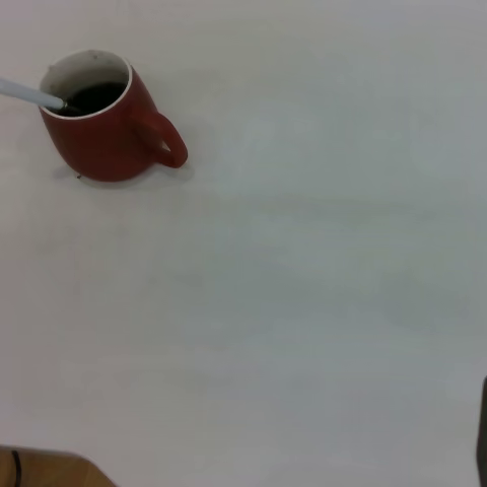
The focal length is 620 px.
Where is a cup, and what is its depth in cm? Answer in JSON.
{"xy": [112, 144], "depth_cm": 51.7}
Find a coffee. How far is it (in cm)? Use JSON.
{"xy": [88, 100], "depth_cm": 54.3}
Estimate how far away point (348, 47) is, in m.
0.658
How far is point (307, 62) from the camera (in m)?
0.647
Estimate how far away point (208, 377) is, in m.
0.481
